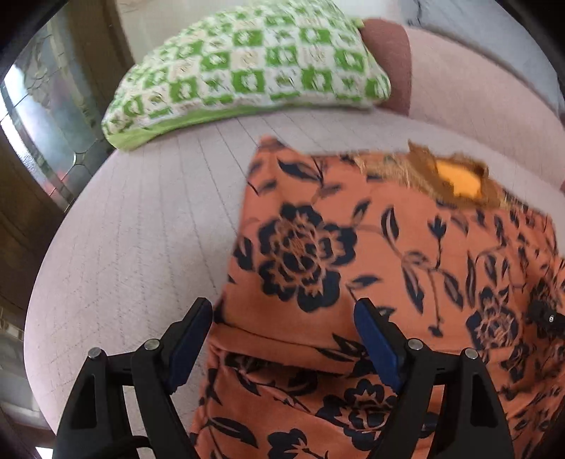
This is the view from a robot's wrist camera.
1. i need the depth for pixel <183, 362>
around 7.2 cm
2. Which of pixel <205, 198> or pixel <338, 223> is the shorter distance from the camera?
pixel <338, 223>
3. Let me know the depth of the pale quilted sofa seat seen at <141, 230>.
around 21.4 cm
